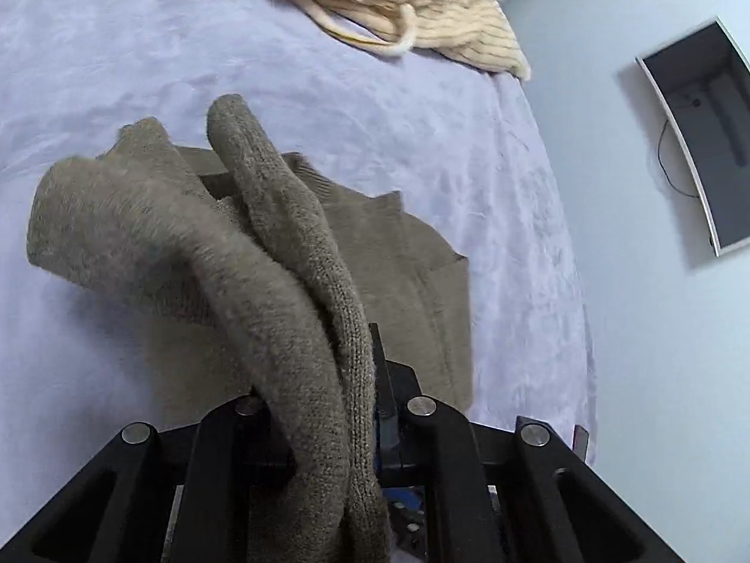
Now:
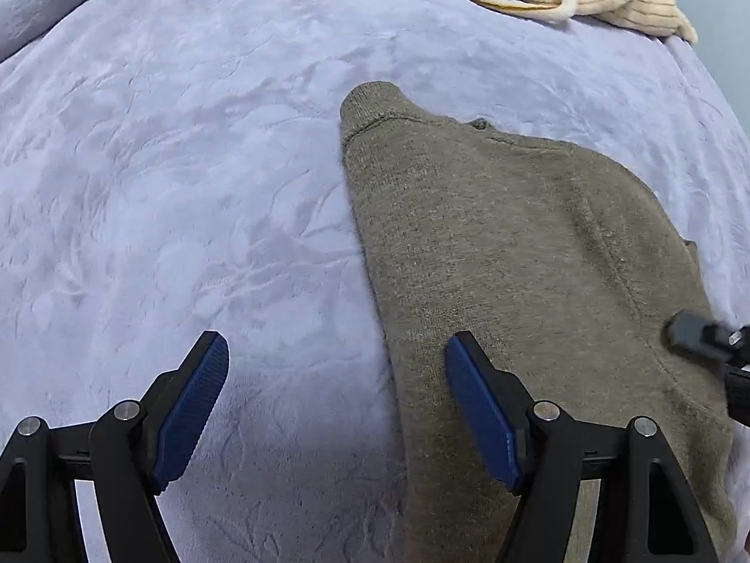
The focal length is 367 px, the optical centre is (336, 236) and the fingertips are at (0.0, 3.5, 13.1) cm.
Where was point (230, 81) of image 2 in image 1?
[96, 91]
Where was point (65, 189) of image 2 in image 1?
out of view
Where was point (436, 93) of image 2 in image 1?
[267, 125]
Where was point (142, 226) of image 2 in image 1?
[20, 228]
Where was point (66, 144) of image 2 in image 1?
out of view
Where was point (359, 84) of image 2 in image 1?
[220, 97]
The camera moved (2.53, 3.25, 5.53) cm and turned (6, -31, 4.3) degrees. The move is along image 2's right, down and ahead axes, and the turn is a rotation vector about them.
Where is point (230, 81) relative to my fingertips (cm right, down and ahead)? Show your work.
Match in image 1: (96, 91)
Lens distortion: too large to triangulate
Depth ≈ 22.2 cm
Right of the camera ≈ -7.1 cm
Down from the camera ≈ -10.3 cm
From the fingertips = (right, down, depth) - fingertips = (-7.1, -10.3, 22.2) - (0.0, 3.5, 13.1) = (-7.1, -13.8, 9.1) cm
Between the fingers? no
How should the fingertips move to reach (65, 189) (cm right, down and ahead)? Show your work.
Match in image 1: out of view, so can't triangulate
Depth ≈ 18.2 cm
Right of the camera ≈ -16.9 cm
Down from the camera ≈ -2.9 cm
From the fingertips = (right, down, depth) - fingertips = (-16.9, -2.9, 18.2) - (0.0, 3.5, 13.1) = (-16.9, -6.4, 5.1) cm
Between the fingers? no
